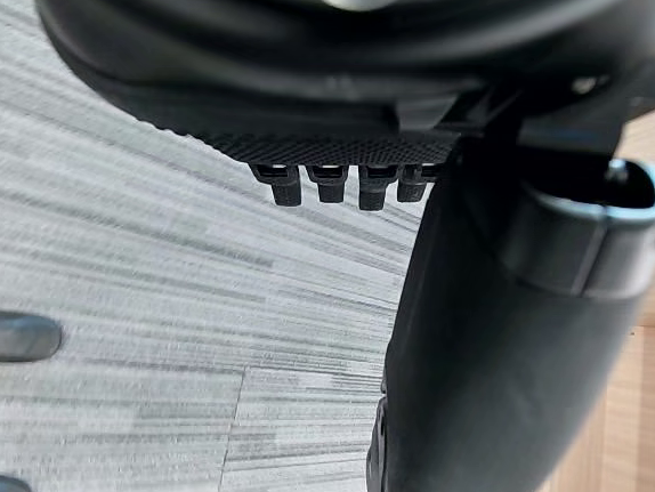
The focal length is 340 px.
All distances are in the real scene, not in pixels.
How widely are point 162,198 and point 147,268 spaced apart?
0.118 m

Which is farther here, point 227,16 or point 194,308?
point 194,308

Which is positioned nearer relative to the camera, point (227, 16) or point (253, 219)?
point (227, 16)

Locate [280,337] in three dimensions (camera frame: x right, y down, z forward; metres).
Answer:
(-0.092, 0.179, 0.671)

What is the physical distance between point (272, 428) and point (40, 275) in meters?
0.452

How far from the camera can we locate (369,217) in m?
0.805

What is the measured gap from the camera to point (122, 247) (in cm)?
54.9

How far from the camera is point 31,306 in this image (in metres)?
0.492

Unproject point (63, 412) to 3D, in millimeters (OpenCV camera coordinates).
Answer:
(-377, 239, 500)

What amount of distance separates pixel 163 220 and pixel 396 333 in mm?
591

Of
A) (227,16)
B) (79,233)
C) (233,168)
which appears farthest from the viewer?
(233,168)

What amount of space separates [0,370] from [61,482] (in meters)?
0.181

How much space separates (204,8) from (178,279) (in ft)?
1.958

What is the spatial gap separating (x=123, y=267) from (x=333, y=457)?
554 millimetres

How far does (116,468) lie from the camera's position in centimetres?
52.5

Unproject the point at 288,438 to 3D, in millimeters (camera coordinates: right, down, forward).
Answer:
(-77, 380, 665)

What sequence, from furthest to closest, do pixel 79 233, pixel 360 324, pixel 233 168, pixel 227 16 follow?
pixel 360 324 → pixel 233 168 → pixel 79 233 → pixel 227 16

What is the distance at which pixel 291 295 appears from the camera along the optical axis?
2.260 ft

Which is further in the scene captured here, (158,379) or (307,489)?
(307,489)

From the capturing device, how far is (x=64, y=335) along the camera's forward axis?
1.662ft

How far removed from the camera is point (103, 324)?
529 mm

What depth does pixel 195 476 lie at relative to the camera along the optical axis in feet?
1.902

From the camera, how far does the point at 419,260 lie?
0.197ft
